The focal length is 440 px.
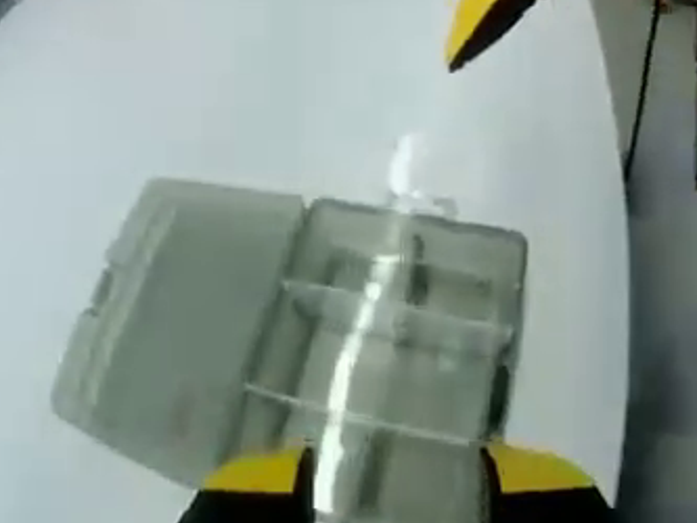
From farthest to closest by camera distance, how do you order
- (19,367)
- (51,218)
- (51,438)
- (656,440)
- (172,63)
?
(172,63) → (51,218) → (19,367) → (51,438) → (656,440)

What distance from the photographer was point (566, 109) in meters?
0.313

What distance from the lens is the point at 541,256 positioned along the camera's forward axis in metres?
0.257

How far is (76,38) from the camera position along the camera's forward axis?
50.1 centimetres

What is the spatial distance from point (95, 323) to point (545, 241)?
284 mm

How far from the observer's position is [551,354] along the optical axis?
229 mm

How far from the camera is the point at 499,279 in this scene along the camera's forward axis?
23.7cm

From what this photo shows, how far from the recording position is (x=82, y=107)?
40.2 centimetres

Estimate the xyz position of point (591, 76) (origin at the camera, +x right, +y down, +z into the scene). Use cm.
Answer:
(21.4, -16.7, 33.0)

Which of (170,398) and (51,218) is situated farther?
(51,218)

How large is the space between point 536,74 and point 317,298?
277 millimetres

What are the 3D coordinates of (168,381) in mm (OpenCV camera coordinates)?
(-101, 66, 226)

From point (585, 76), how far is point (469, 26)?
242mm

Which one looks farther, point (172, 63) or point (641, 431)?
point (172, 63)

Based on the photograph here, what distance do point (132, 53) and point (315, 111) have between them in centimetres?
27.7

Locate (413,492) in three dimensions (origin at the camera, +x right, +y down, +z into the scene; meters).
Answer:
(0.031, 0.118, 0.204)

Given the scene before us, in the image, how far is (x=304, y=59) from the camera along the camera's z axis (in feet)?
1.232

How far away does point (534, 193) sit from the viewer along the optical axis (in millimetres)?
279

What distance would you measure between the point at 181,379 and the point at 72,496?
126mm

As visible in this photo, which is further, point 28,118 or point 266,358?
point 28,118

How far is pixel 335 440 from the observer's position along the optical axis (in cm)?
22.3

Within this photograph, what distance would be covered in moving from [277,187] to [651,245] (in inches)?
10.53

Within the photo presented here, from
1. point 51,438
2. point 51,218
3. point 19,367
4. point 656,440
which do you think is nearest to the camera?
point 656,440
